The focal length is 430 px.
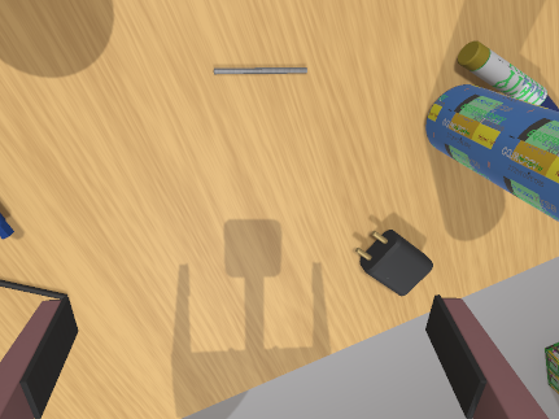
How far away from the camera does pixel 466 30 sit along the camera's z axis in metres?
0.302

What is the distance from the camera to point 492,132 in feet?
0.868

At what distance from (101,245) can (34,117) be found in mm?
105

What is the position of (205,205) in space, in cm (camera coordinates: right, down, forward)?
(-5.6, -0.3, 31.7)

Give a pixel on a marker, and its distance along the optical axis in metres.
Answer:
(503, 75), 0.305 metres

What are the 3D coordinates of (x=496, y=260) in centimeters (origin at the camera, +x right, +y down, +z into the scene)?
(19.7, 4.5, 41.5)

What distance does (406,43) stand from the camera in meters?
0.296

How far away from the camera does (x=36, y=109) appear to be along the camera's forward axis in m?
0.256

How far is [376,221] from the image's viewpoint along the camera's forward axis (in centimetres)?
36.2

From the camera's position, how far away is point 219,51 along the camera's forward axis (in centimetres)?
26.7

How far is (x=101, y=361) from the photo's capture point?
0.363 metres

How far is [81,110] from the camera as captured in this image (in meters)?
0.263

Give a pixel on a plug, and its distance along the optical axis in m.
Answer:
(394,262), 0.356 m

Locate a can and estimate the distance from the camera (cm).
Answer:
(549, 158), 22.9 cm
